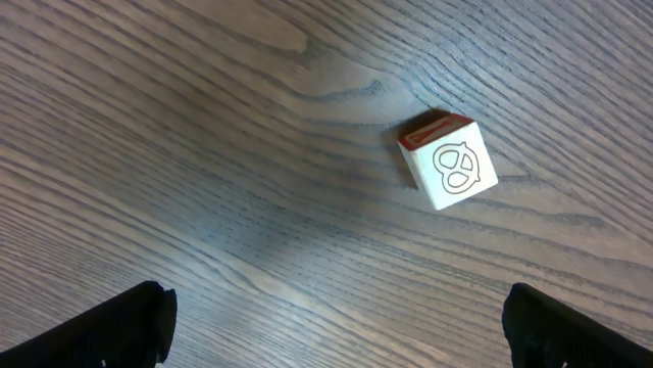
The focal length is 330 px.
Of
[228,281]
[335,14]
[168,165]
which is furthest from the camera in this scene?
[228,281]

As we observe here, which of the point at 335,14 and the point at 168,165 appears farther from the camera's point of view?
the point at 168,165

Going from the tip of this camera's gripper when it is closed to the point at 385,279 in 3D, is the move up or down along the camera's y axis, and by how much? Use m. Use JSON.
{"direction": "down", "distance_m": 0.022}

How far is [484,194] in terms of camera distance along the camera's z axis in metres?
0.18

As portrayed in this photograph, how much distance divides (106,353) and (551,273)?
217 millimetres

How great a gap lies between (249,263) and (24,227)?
12.7cm

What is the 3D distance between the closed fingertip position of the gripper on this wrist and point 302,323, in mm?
121

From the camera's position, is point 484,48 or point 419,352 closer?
point 484,48

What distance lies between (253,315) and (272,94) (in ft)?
0.43

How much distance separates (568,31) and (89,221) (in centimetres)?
26.4

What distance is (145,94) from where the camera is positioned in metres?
0.16

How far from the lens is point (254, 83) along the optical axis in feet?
0.53

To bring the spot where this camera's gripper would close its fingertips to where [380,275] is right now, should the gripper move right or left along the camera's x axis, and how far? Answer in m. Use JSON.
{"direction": "right", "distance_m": 0.031}

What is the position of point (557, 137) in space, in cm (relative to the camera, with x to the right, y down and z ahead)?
(11.7, -2.4, 16.8)

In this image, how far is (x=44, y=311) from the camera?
20.2 centimetres

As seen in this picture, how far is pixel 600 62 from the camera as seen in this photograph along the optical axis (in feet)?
0.51

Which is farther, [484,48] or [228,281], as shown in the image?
[228,281]

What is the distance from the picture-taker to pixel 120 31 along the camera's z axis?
6.04 inches

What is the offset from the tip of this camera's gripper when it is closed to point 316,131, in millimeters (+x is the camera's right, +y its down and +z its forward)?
(-5, -61, 72)

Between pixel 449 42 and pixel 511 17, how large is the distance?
3.0 centimetres

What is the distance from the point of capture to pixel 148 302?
9.0 cm

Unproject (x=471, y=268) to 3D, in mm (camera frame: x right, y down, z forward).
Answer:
(84, 48, 191)

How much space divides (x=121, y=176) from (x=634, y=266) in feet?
0.96

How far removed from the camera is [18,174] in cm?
17.5

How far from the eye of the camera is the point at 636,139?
0.17m

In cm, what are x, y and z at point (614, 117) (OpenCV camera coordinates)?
(14.4, -3.4, 16.4)

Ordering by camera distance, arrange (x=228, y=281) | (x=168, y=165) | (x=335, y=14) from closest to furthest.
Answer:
1. (x=335, y=14)
2. (x=168, y=165)
3. (x=228, y=281)
